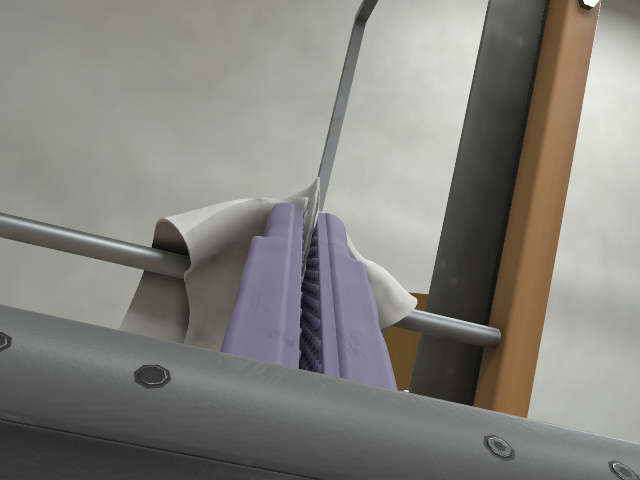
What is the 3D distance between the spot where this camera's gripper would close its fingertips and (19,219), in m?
0.112

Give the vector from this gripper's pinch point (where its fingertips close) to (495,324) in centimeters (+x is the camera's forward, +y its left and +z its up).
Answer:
(4.7, -9.0, -4.1)

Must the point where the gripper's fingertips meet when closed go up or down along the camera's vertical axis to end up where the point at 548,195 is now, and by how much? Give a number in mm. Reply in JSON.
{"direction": "up", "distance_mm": 20}

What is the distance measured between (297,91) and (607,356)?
150.0 cm

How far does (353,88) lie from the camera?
173.6 cm

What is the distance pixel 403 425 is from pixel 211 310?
0.461 feet

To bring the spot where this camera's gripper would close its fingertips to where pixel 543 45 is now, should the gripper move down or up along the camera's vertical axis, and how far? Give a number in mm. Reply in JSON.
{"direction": "up", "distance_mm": 99}

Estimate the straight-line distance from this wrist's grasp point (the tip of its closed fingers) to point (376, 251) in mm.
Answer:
1538

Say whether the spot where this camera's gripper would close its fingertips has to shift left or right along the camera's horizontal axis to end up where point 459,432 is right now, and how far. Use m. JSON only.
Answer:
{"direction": "right", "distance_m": 0.027}

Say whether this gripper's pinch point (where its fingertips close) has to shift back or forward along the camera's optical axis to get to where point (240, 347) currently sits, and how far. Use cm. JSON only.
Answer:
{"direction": "back", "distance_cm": 9.2}

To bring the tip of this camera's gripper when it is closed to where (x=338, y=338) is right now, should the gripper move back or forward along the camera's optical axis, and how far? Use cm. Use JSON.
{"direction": "back", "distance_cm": 8.0}

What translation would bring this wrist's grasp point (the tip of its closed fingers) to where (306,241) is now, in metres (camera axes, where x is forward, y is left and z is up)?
(-0.017, -0.002, -0.001)

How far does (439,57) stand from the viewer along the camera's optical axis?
1803 mm

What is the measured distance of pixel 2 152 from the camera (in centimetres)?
151.8

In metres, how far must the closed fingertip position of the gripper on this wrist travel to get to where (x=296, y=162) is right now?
1.520

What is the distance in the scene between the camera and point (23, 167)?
5.004 feet

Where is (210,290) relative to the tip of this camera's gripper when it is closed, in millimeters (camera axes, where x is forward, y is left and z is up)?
(11, 37, -21)

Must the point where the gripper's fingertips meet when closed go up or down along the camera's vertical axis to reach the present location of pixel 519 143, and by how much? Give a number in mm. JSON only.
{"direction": "up", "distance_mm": 56}

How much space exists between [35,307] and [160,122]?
0.693m

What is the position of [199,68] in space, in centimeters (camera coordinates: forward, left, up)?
(164.4, 40.2, 57.3)
